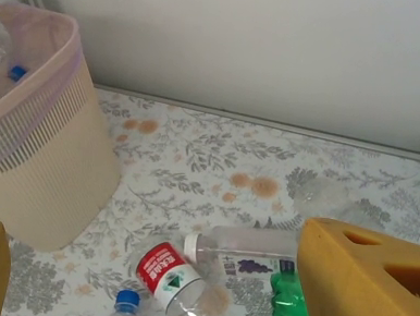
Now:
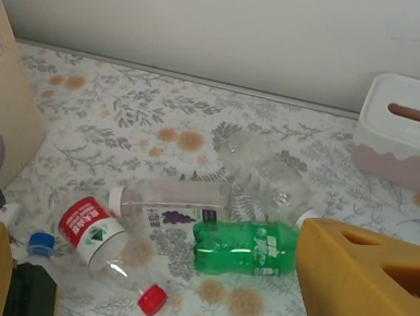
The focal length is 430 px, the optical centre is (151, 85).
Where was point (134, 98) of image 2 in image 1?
[206, 142]
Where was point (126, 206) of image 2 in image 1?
[202, 252]
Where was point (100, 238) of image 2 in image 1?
[177, 284]
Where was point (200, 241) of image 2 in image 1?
[278, 292]
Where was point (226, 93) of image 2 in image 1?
[299, 137]
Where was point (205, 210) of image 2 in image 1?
[282, 261]
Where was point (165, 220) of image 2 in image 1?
[241, 269]
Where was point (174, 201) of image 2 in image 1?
[250, 249]
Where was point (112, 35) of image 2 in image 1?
[183, 80]
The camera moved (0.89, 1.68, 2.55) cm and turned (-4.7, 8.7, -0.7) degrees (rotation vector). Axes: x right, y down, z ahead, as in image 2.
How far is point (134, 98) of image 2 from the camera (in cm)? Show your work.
Same point in image 1: (206, 142)
Lens distortion: small
With the camera's turn undone = (206, 142) rotated by (4.7, -8.7, 0.7) degrees = (140, 106)
Shift in y = 106 - 98 = 8 px, too small to triangulate
Estimated depth ≈ 76.3 cm
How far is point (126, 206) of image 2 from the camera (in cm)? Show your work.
Same point in image 1: (202, 252)
Lens distortion: small
With the camera's turn undone = (202, 252) rotated by (4.7, -8.7, 0.7) degrees = (134, 212)
Shift in x = 134 - 126 = 8 px, too small to triangulate
Estimated depth ≈ 55.2 cm
